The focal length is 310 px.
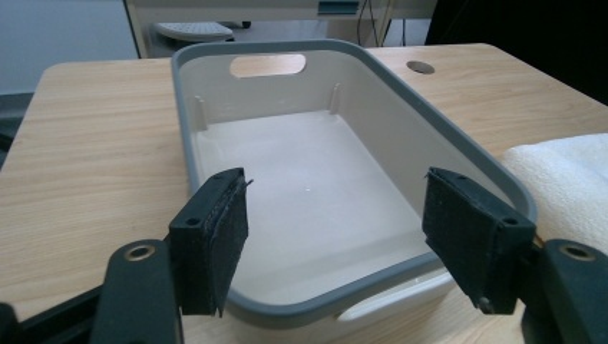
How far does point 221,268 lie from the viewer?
7.5 centimetres

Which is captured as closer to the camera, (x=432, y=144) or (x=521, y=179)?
(x=432, y=144)

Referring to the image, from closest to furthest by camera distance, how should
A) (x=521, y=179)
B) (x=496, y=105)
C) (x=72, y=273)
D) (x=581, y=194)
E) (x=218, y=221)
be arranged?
(x=218, y=221), (x=72, y=273), (x=581, y=194), (x=521, y=179), (x=496, y=105)

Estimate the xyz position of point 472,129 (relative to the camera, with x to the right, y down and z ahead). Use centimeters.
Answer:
(22.0, -5.4, 40.0)

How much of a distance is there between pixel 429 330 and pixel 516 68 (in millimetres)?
573

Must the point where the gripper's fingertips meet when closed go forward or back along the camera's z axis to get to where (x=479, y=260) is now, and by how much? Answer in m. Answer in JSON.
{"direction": "back", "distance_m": 0.038}

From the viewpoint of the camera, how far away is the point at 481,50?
0.623m

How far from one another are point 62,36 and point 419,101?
133.1 cm

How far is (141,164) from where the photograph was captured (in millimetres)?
293

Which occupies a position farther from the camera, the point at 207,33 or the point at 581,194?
the point at 207,33

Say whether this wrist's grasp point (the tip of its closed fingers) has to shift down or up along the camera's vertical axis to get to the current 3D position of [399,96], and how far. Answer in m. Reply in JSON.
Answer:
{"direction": "up", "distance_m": 0.074}

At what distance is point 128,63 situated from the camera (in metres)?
0.431

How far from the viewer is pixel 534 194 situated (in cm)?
26.7

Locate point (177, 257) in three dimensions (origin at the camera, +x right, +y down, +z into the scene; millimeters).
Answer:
(-28, 19, 68)

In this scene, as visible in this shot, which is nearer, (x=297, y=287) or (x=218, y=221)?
(x=218, y=221)

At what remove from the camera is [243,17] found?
1322mm

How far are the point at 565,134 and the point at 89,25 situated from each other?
1401 millimetres

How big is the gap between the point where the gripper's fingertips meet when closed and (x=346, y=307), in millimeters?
60

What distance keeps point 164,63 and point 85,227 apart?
11.18 inches

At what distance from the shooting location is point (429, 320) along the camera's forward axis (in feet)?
0.693

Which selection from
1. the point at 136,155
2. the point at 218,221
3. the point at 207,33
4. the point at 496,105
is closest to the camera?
the point at 218,221

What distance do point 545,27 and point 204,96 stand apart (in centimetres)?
130.1

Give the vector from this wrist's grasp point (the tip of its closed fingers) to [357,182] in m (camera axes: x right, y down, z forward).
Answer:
(0.043, 0.004, 0.189)

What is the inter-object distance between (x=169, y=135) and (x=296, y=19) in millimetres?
1278

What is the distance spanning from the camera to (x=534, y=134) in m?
0.408

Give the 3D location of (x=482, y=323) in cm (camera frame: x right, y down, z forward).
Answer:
(12.5, 10.6, 21.4)

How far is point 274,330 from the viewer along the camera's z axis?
0.127 meters
